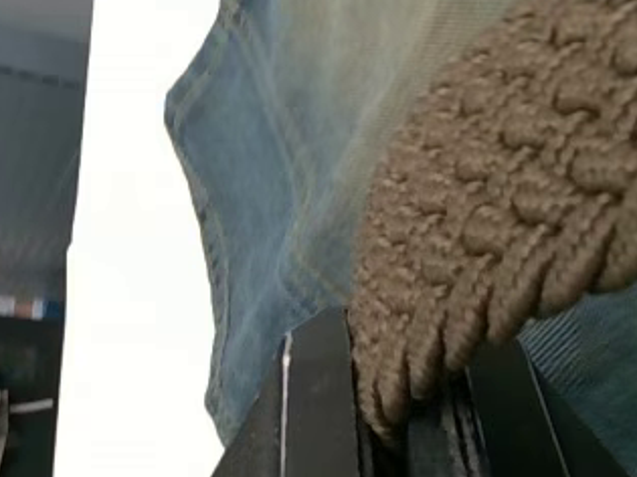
Depth reading at point (387, 360)? It's 6.9cm away.
Range to point (304, 19)? Its depth is about 26.9cm.
Of the two, point (336, 425) and point (185, 91), which is closest to the camera? That would be point (336, 425).
Is it point (346, 191) or point (585, 3) that's farther from the camera? Point (346, 191), I'd say.
Distance of point (482, 120) from the lens? It's about 6.8cm away.
Kindly provide the distance between point (585, 3) and point (387, 360). That's roughly 3.5cm.
